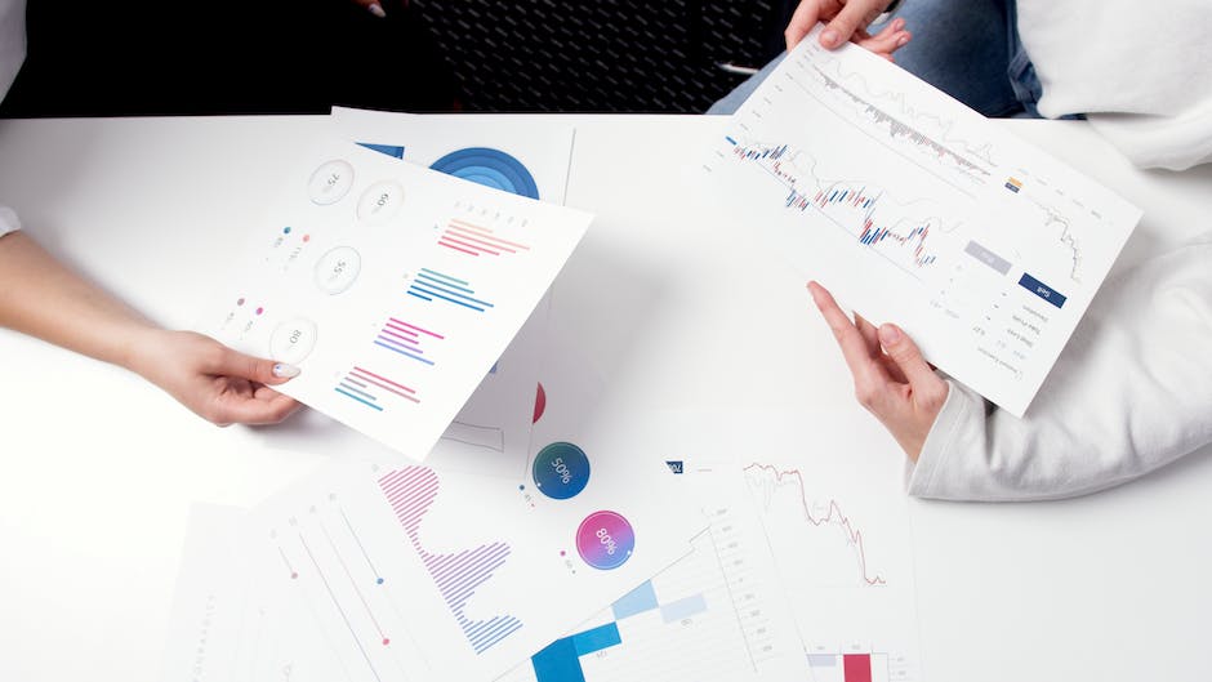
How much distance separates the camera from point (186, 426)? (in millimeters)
About 807 millimeters.
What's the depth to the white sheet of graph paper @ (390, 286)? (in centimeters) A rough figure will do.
Roughly 76 centimeters.
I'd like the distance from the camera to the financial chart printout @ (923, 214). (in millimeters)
It's roughly 760 millimeters from the lens.
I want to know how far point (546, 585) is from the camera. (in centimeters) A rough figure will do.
Point (546, 585) sits about 76 centimeters away.
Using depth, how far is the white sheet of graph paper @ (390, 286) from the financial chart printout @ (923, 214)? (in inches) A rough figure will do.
Just about 15 inches.
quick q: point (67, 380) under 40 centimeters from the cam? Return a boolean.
False
